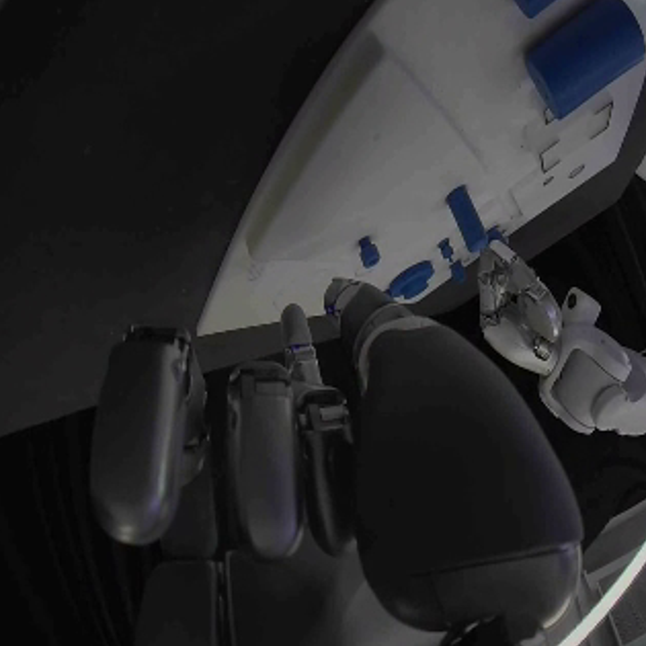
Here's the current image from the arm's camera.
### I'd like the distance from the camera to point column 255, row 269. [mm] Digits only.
188

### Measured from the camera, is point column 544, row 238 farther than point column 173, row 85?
Yes

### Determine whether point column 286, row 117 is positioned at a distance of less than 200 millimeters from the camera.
Yes

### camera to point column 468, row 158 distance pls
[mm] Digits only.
143

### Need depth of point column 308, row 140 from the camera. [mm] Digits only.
109

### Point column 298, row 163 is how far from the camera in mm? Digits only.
115

